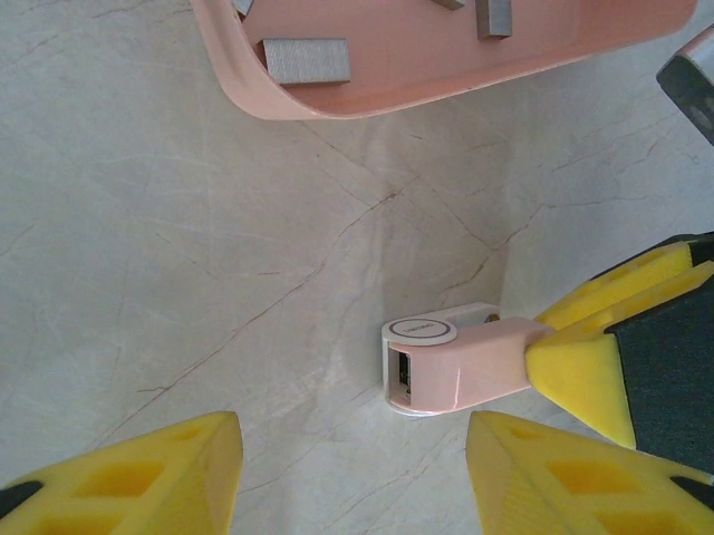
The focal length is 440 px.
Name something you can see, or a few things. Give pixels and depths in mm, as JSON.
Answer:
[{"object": "stapler", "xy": [457, 369], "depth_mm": 140}, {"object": "tray", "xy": [446, 67], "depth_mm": 158}]

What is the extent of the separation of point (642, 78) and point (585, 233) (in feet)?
0.29

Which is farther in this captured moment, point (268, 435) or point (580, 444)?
point (268, 435)

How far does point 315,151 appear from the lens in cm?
13.9

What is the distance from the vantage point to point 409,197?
160mm

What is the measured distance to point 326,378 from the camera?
15.2 centimetres

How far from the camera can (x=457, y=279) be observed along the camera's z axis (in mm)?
177

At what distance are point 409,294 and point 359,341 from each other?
2.7 cm

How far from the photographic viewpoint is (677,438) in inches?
4.51

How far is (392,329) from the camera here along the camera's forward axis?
157 mm

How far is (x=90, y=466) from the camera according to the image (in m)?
0.07

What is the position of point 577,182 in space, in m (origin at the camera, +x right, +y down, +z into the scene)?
(0.109, -0.042, 0.209)

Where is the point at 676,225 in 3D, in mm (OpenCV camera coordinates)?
(197, -26, 262)

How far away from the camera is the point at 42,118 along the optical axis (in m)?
0.10

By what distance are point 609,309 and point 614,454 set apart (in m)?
0.08

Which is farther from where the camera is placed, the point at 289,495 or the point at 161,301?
the point at 289,495

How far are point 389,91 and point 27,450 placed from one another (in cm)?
14.8

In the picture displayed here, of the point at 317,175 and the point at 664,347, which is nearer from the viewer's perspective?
the point at 664,347
